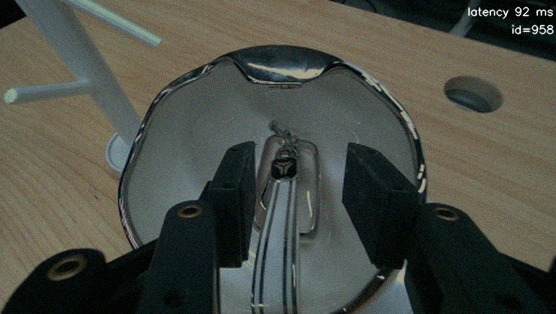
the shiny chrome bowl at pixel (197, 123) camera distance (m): 0.165
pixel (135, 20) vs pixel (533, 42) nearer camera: pixel (135, 20)
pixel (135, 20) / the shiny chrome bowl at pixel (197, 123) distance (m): 0.298
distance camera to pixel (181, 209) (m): 0.071
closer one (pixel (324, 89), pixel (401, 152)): pixel (401, 152)
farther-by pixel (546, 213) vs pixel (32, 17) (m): 0.055
